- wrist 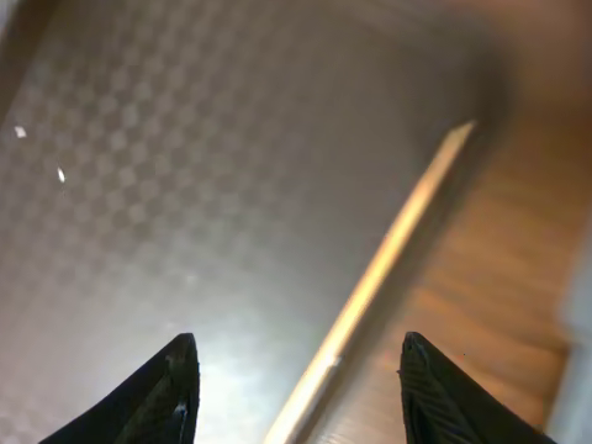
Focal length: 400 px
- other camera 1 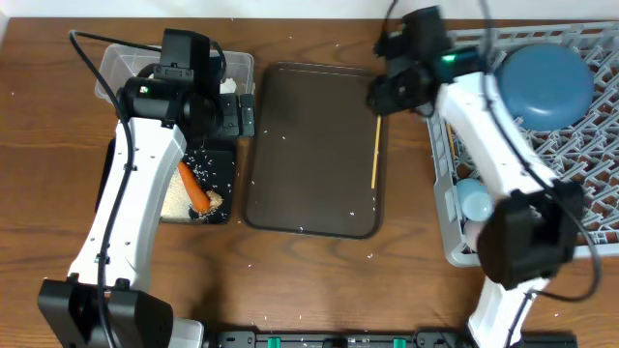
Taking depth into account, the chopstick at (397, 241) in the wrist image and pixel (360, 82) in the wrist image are 9.6cm apart.
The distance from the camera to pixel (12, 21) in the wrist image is 26.6cm.
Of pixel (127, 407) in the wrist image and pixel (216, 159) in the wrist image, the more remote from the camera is pixel (216, 159) in the wrist image.
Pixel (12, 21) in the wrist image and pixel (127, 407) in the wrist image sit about 30.4cm from each other.
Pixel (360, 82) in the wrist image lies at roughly 23.4cm from the camera.
